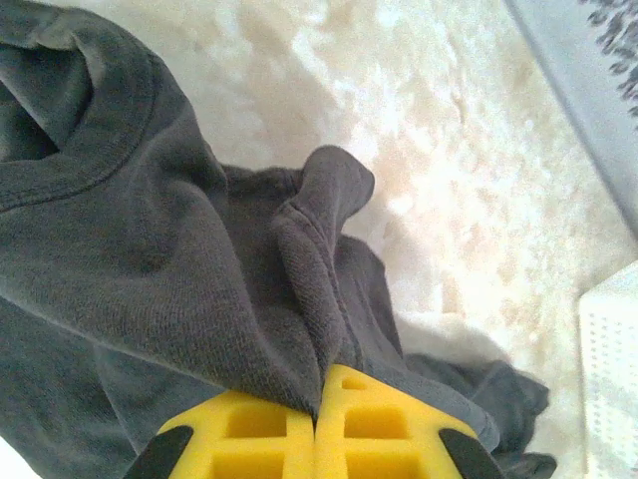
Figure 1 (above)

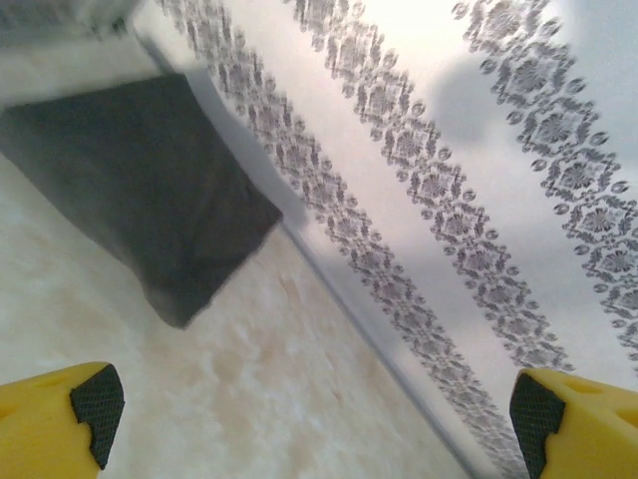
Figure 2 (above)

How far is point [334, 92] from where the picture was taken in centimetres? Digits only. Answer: 45.1
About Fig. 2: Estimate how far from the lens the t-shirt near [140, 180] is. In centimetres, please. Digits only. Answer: 33.8
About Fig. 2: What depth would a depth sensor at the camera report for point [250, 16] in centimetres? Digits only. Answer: 43.5
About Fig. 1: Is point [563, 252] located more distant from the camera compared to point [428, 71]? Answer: Yes
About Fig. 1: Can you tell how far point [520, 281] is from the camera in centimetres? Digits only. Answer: 39.4
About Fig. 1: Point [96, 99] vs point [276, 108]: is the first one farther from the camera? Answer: No
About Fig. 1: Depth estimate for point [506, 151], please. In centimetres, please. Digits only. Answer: 36.7
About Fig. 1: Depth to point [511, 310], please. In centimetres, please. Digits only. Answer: 38.9
